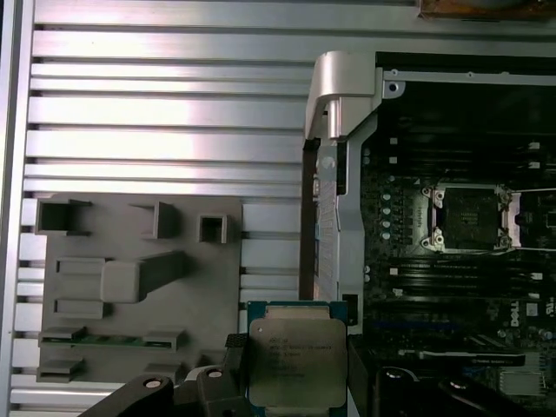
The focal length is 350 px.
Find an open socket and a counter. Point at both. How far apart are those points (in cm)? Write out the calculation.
Open socket: at (469, 213), depth ~ 36.5 cm
Counter: at (174, 113), depth ~ 39.8 cm
Offset across the image ~ 34.4 cm
Depth offset = 39.8 - 36.5 = 3.3 cm
Straight-line distance = sqrt(offset across the image**2 + depth offset**2) = sqrt(34.4**2 + 3.3**2) = 34.6 cm
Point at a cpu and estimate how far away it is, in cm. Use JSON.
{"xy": [295, 358], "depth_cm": 15.0}
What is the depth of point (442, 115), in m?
0.310
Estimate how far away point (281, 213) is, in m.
0.390
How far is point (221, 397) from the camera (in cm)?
9.5
